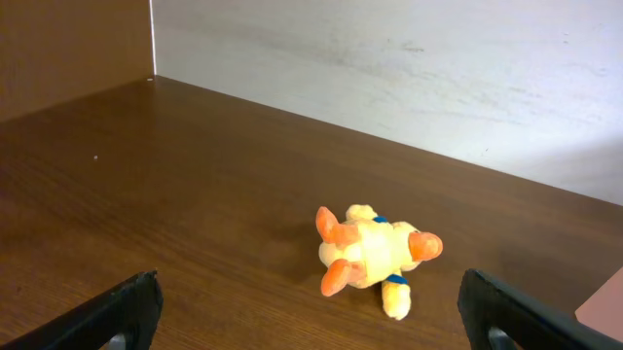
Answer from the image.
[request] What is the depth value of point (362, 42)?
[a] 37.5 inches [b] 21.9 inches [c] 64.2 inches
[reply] b
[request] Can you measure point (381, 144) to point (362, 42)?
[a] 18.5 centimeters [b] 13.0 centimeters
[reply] a
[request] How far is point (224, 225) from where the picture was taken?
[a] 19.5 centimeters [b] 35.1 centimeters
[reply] b
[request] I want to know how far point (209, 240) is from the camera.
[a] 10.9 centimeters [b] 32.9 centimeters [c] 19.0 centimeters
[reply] b
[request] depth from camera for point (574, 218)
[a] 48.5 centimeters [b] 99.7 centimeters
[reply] a
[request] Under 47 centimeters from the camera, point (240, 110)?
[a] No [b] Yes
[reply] a
